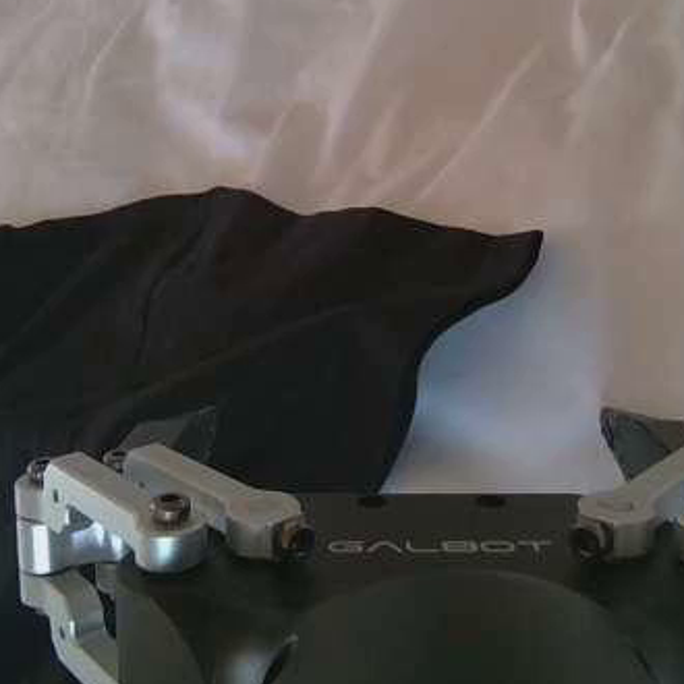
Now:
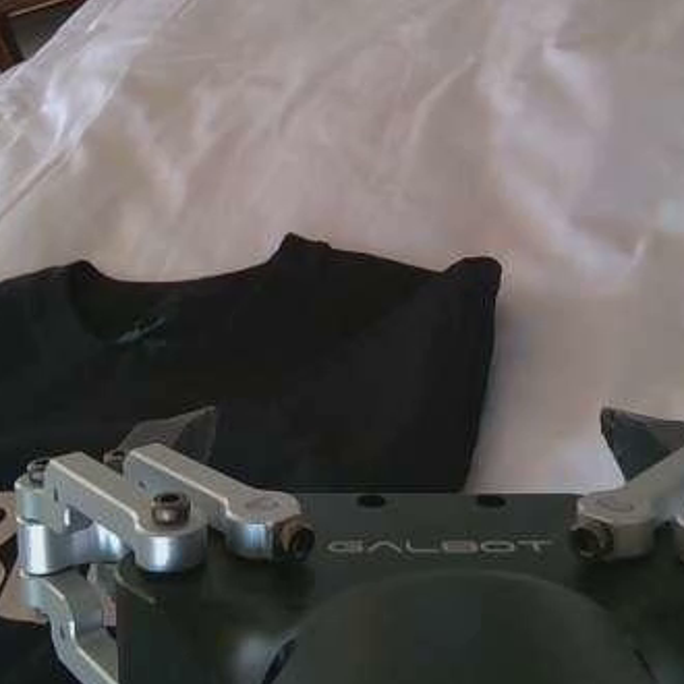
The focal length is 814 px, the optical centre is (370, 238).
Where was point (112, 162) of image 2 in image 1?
out of view
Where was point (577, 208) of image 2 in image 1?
[224, 107]
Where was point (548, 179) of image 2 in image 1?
[201, 90]
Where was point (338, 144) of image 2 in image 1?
[25, 127]
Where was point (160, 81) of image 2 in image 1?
out of view
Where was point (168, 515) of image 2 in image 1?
on the gripper
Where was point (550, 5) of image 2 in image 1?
out of view
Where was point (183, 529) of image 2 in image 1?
on the gripper
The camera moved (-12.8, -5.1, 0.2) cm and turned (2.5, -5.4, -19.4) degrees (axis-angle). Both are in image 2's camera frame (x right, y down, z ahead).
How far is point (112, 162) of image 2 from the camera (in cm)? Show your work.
Same point in image 1: out of view, so can't triangulate
Estimated depth ≈ 68.2 cm
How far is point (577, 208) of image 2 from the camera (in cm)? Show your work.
Same point in image 1: (224, 107)
Lens distortion: small
Without the rotation = (224, 107) rotated by (-2.5, 5.4, 19.4) degrees = (346, 116)
Parallax in x = 346 - 577 = -231 px
Pixels from centre = 346 - 370 = -24 px
Depth = (focal length × move right - pixels from centre × move ahead) / parallax = (814 × (-12.8) - (-24) × 0.2) / (-231) = (-10419.2 - (-4.8)) / (-231) = -10414.4 / (-231) = 45.1 cm
